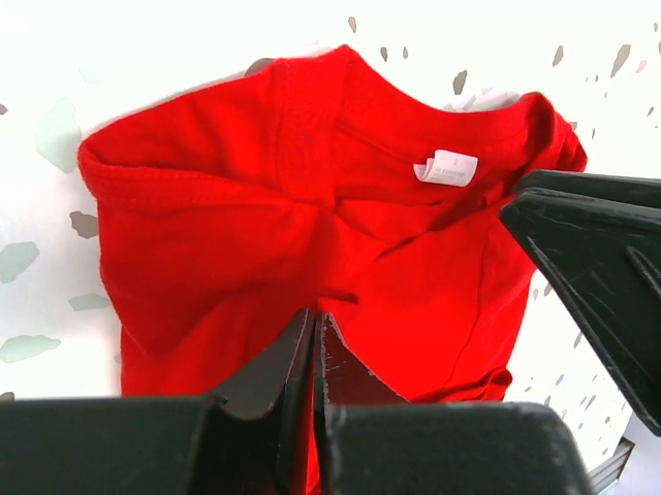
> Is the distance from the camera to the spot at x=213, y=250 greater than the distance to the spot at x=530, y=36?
No.
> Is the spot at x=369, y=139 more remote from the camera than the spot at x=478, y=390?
No.
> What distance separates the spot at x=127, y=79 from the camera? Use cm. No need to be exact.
Approx. 13 cm.
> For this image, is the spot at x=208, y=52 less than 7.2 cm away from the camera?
No.
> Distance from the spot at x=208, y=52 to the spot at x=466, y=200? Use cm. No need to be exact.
Approx. 15 cm.
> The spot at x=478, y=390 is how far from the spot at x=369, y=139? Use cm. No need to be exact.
Approx. 20 cm.
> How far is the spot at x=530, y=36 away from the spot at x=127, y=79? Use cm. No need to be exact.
Approx. 20 cm.
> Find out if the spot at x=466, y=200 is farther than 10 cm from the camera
Yes.
